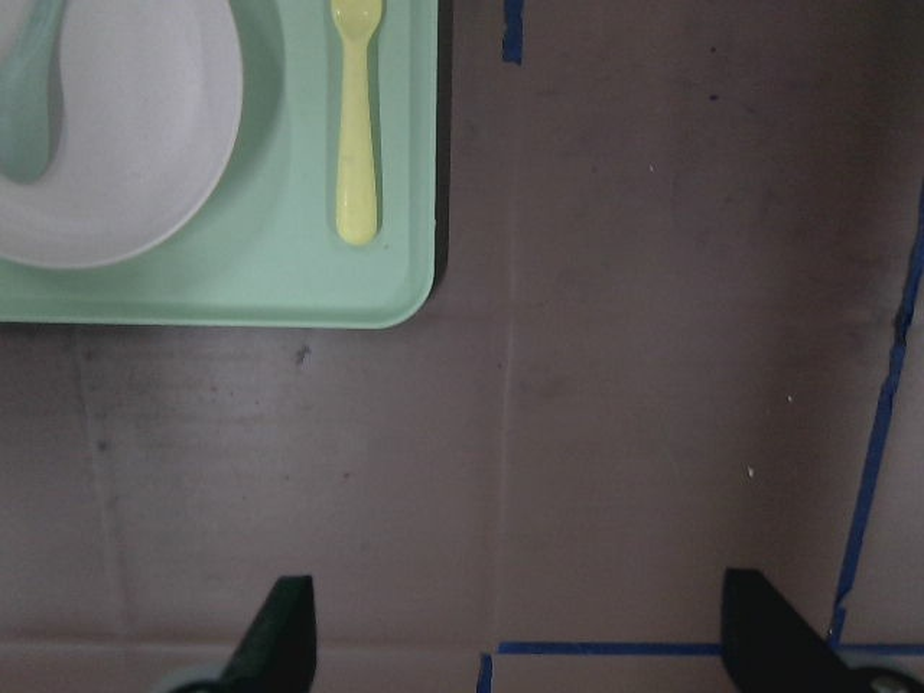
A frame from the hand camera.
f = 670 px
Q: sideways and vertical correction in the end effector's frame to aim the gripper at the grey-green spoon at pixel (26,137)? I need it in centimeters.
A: It's 24.5 centimeters to the left and 14.8 centimeters up in the gripper's frame.
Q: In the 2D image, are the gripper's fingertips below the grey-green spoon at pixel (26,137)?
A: Yes.
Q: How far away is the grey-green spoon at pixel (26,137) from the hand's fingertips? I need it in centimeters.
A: Looks like 35.3 centimeters.
